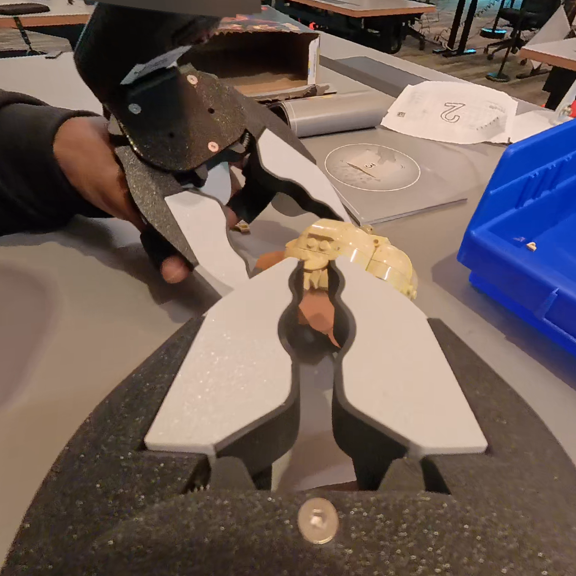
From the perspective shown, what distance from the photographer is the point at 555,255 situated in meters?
0.268

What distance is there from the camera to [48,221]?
304 mm

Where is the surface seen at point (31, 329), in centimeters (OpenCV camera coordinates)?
(-16.3, 2.6, 23.6)

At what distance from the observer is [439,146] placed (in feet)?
1.376

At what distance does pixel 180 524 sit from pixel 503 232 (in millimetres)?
268

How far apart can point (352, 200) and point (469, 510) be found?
31.0cm

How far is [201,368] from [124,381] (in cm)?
1.6

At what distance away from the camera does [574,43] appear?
143.7cm

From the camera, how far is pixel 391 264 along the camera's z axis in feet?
0.559

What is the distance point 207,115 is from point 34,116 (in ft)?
0.458

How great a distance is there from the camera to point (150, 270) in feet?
0.900

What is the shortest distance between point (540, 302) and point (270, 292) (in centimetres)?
17.8

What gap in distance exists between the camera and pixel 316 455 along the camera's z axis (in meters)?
0.174

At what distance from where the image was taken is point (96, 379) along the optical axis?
0.686ft

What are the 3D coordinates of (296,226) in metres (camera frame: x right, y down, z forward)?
(0.010, -0.055, 0.307)

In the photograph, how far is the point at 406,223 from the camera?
1.013 ft

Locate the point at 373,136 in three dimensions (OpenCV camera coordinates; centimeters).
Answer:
(11.5, -20.0, 43.6)
